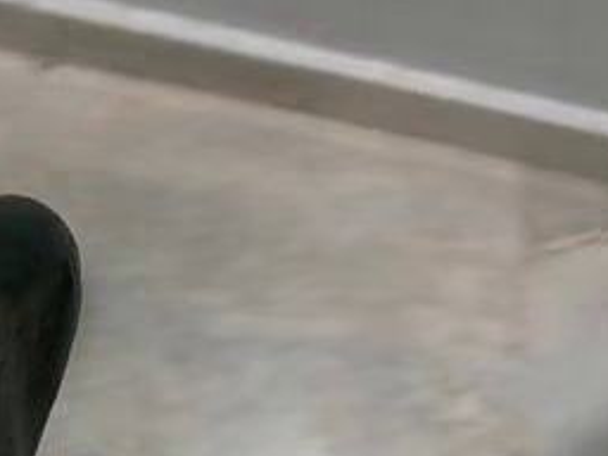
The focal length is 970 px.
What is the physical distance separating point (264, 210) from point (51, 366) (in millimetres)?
605

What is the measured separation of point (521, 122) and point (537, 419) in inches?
8.56

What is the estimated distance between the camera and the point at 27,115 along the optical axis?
68.6cm

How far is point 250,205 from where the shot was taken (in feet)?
2.297

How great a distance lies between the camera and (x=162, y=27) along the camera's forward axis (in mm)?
597

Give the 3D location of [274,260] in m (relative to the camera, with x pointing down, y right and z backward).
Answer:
(0.023, -0.020, -0.695)

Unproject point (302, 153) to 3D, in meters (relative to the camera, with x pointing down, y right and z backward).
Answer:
(-0.055, 0.000, -0.715)

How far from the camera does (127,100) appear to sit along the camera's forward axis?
701mm

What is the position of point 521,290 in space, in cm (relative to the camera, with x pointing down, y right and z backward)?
(4.7, 16.4, -72.8)

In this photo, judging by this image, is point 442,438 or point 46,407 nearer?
point 46,407

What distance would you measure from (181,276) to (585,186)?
1.058 ft

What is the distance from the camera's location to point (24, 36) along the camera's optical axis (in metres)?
0.641

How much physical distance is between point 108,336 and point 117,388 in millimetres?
36

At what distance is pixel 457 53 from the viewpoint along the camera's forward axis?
0.584m

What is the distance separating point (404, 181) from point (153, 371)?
0.747 feet

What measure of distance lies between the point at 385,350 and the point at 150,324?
16.8 cm

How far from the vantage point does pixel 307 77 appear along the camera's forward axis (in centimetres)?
64.0

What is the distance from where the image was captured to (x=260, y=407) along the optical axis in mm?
672

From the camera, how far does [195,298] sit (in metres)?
0.679

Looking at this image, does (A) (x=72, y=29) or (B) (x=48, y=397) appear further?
(A) (x=72, y=29)
